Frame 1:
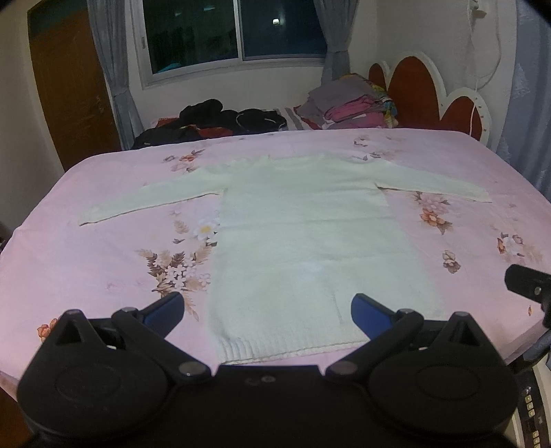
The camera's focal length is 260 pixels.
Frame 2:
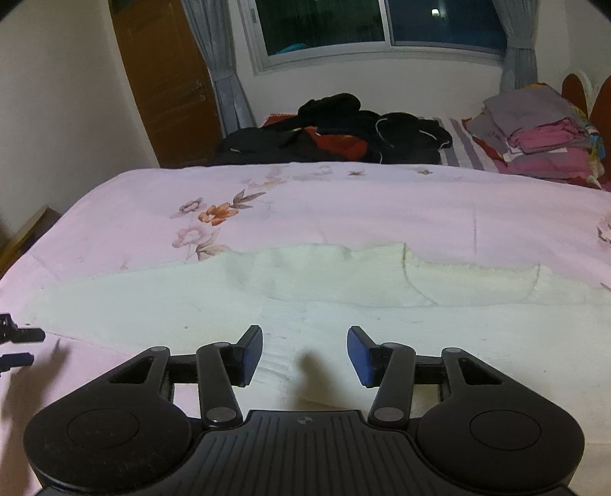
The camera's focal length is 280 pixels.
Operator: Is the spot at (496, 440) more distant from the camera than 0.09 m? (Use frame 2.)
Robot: No.
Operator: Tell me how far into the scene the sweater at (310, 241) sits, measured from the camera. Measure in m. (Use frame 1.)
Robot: It's roughly 0.457 m from the lens.
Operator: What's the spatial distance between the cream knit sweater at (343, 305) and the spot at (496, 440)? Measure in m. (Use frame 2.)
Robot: Roughly 0.196 m in a straight line.
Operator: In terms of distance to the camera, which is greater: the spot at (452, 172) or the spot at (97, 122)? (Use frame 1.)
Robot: It's the spot at (97, 122).
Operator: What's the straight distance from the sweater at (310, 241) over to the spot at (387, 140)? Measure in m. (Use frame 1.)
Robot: Around 0.604 m, point to point.
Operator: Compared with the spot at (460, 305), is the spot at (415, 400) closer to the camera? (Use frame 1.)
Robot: Yes.
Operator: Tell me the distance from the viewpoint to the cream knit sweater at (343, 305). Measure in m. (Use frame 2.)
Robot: The depth is 0.236 m.
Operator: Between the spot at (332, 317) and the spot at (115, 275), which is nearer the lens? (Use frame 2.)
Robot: The spot at (332, 317) is closer to the camera.
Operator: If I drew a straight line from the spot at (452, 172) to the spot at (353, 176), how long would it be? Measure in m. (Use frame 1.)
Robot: Straight line: 0.366 m.
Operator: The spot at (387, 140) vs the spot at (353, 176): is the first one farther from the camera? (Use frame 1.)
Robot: Yes.
